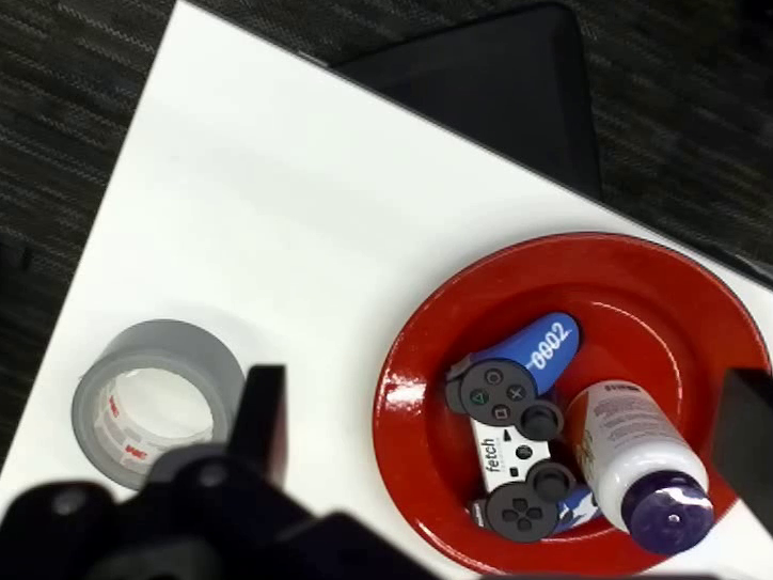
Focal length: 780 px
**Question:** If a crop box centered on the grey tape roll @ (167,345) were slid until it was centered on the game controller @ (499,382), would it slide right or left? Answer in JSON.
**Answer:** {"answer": "right"}

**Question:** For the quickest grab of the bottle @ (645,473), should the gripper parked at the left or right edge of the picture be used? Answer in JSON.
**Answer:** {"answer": "right"}

